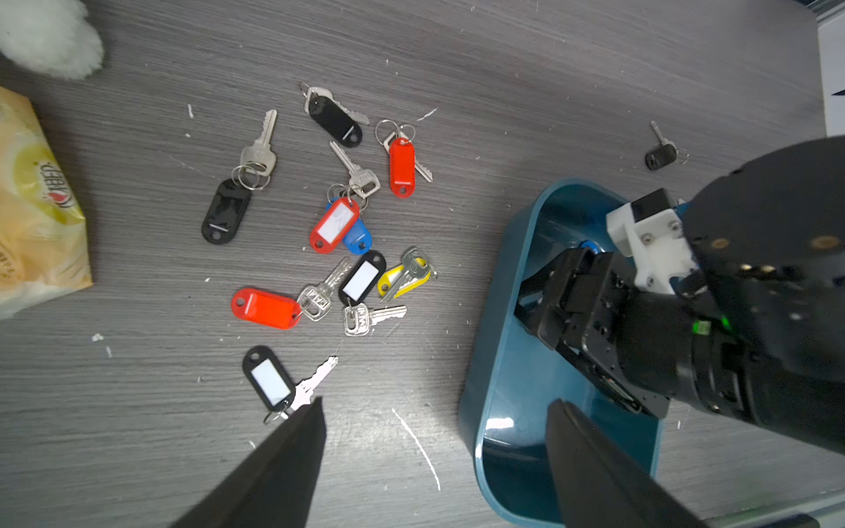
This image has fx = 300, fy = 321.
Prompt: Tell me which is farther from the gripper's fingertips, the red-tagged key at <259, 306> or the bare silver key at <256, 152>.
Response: the bare silver key

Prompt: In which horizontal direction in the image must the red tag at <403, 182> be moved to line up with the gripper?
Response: right

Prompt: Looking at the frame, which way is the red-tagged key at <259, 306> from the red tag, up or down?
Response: down

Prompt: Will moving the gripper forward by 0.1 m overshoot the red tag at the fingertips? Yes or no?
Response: no

